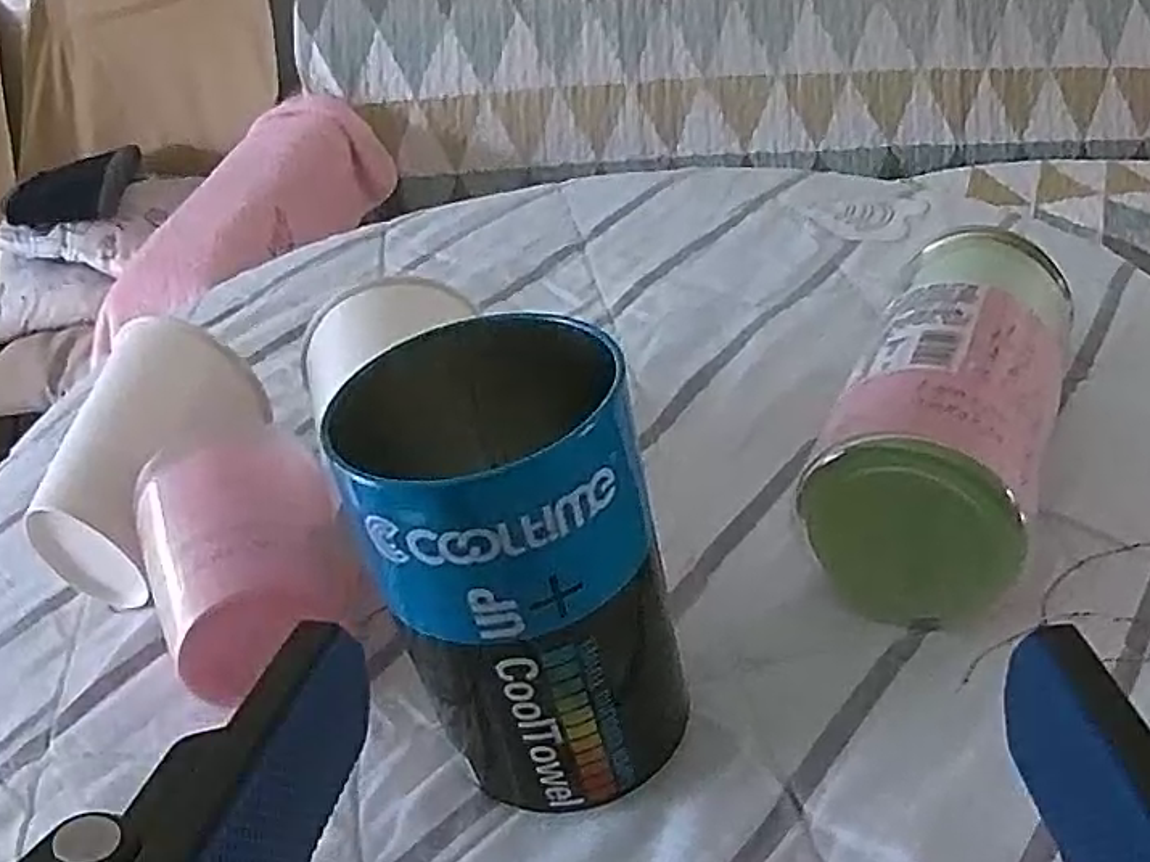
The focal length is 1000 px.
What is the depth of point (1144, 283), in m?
0.42
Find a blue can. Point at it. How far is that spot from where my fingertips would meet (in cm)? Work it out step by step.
Where the fingertips would meet: pixel (690, 654), depth ~ 12.9 cm
Blue can: pixel (517, 557), depth ~ 18.5 cm
Forward = object depth - fingertip depth = 18.5 - 12.9 = 5.6 cm
Right of the fingertips ~ -3.2 cm
Down from the fingertips ~ -0.3 cm
Straight-line distance = sqrt(forward**2 + right**2 + down**2) = sqrt(5.6**2 + (-3.2)**2 + (-0.3)**2) = 6.5 cm
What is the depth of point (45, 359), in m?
1.18
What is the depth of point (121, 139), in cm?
144.4
